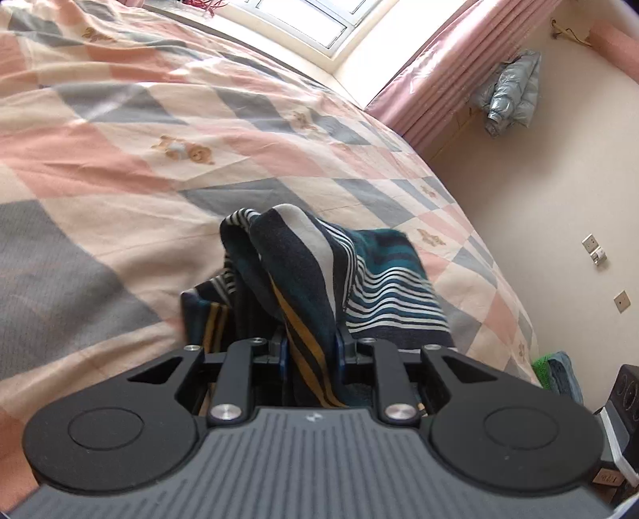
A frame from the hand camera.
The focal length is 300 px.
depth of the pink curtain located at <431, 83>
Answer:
147.0 centimetres.
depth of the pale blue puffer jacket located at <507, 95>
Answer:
129.7 centimetres.
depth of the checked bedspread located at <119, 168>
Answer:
22.8 centimetres.
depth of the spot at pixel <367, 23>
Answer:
180.6 centimetres.
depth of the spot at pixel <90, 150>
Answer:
21.4 centimetres.
